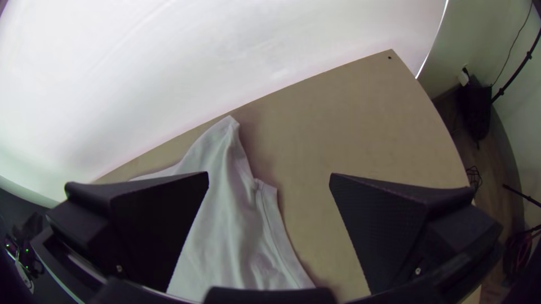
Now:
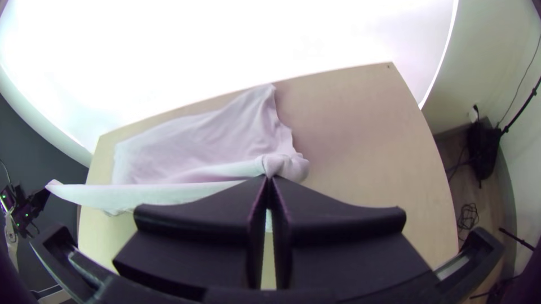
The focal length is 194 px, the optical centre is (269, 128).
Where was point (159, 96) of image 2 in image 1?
[110, 148]
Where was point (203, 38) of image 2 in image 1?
[128, 74]
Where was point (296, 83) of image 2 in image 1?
[270, 104]
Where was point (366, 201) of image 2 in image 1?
hidden
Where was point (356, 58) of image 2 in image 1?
[345, 49]
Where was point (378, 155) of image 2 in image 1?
hidden
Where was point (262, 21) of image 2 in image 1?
[201, 28]
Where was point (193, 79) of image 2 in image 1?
[137, 123]
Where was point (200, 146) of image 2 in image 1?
hidden
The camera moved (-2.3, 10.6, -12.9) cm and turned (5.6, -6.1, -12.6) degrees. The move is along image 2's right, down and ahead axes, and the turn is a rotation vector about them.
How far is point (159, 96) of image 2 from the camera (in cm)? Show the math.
Match in image 1: (110, 148)
Lens distortion: too large to triangulate
Depth by eye ≈ 54.3 cm
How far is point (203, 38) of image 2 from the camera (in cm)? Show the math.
Match in image 1: (128, 74)
Lens distortion: too large to triangulate
Depth by eye ≈ 40.4 cm
